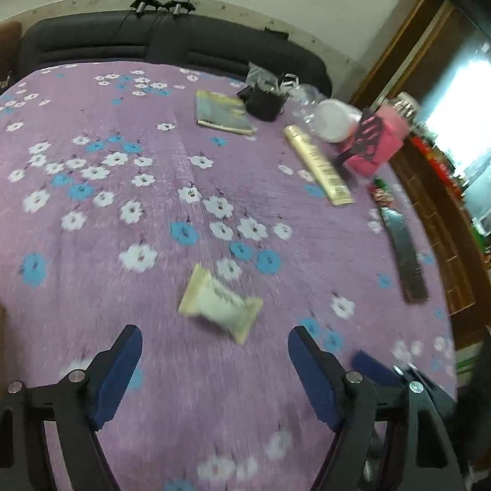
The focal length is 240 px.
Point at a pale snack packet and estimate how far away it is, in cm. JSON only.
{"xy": [219, 302], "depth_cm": 15.2}
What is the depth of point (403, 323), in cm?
22.3
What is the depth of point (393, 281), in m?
0.249
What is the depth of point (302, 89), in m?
0.306
